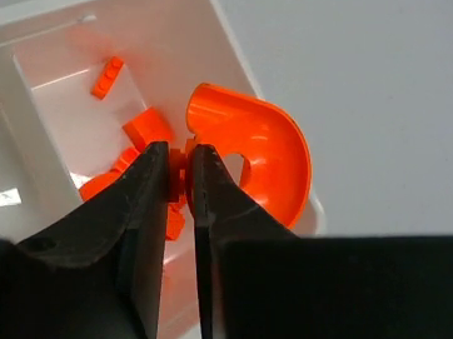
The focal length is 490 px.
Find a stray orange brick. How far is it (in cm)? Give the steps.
Pixel: (114, 63)
Edges: (96, 97), (118, 58)
Apparent size = sqrt((118 - 96)^2 + (97 - 58)^2) = 45 px
Actual size ≈ 2.6 cm
Depth = focal length * actual size / apparent size = 490 * 2.6 / 45 = 28.3 cm
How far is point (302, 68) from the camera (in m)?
0.36
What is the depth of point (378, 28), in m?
0.42
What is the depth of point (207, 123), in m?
0.15
